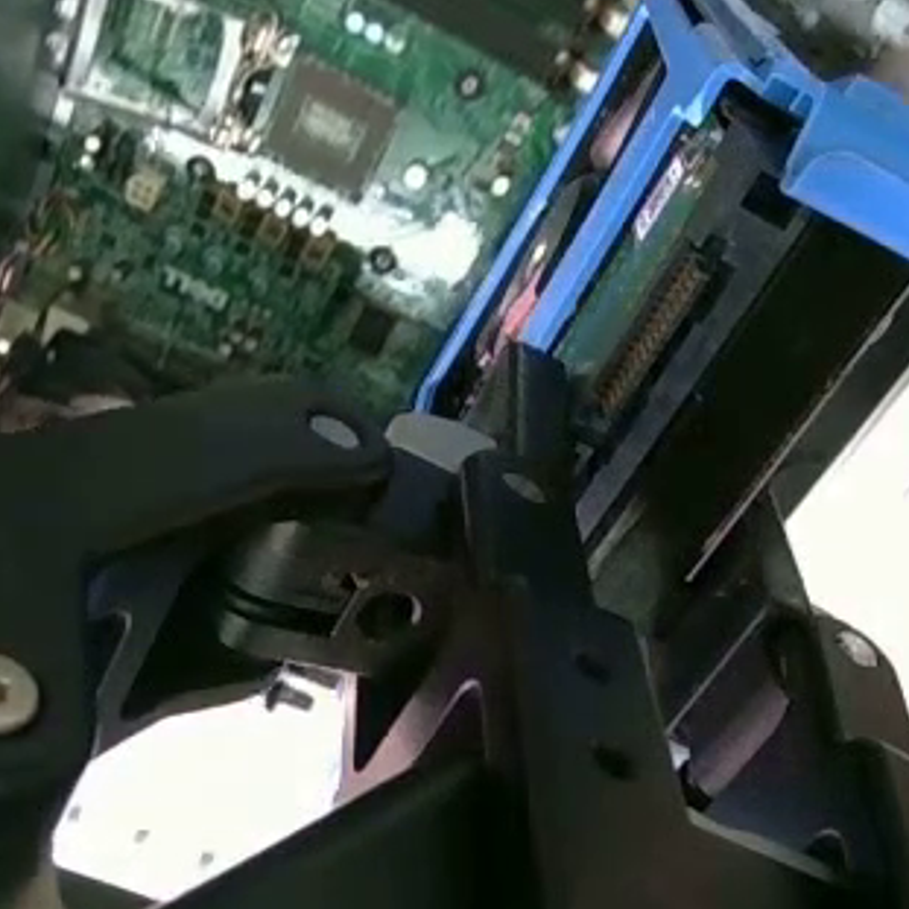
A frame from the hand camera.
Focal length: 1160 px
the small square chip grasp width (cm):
4.0
